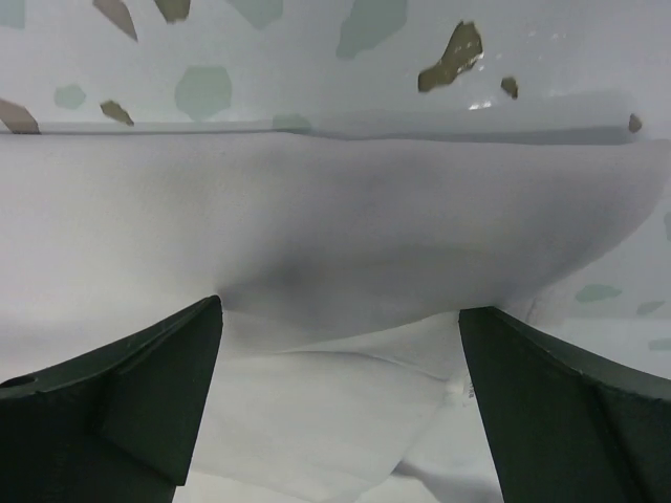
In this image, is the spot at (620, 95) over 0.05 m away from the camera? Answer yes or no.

Yes

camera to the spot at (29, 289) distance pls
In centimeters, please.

It's 17.7 cm away.

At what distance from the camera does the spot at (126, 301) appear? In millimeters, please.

Estimated at 171 mm.

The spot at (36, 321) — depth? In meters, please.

Looks like 0.189 m.

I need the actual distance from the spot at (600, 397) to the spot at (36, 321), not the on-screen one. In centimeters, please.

roughly 22.1 cm

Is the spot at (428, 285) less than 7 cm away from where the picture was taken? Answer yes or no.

No

